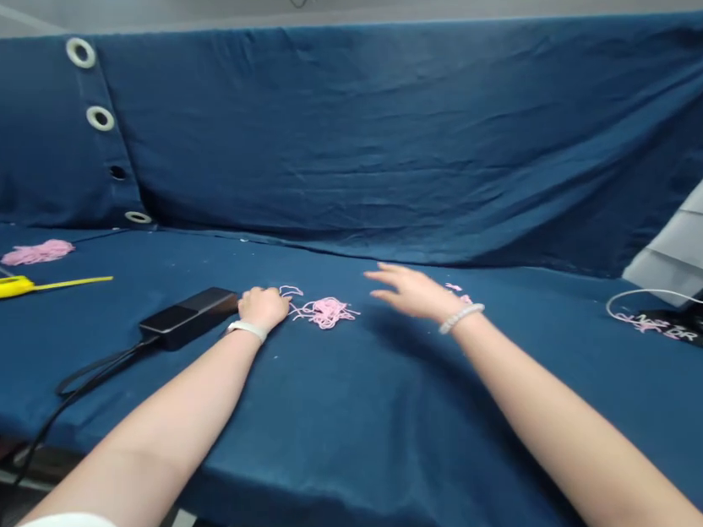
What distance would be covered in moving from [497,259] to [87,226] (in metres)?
1.308

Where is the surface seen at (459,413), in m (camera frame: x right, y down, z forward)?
(0.120, 0.221, 0.302)

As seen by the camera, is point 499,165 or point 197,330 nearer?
point 197,330

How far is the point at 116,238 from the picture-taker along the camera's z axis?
2.759 feet

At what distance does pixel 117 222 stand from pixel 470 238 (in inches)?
44.22

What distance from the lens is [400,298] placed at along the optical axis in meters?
0.346

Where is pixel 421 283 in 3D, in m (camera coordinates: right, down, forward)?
(0.093, 0.034, 0.348)

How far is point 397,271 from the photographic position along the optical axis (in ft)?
1.254

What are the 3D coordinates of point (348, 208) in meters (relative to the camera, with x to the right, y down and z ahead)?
(-0.007, -0.202, 0.724)

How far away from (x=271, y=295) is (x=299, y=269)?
0.662 ft

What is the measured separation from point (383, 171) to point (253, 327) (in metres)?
0.545

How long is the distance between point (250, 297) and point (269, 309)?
65 millimetres

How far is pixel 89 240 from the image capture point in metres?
0.818

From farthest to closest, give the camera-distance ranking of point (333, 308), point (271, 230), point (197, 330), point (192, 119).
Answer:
point (271, 230) → point (192, 119) → point (333, 308) → point (197, 330)

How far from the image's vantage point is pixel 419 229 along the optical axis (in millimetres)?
726

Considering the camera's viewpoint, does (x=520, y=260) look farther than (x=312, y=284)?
Yes

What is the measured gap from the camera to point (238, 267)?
66.6 cm

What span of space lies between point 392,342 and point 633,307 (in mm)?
595

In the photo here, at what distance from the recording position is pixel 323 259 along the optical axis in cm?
73.9

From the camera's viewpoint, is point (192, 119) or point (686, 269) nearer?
point (686, 269)

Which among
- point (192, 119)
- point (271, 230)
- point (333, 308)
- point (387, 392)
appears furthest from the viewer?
point (271, 230)

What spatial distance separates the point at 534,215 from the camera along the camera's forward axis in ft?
2.087

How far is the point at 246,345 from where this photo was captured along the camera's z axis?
1.153ft
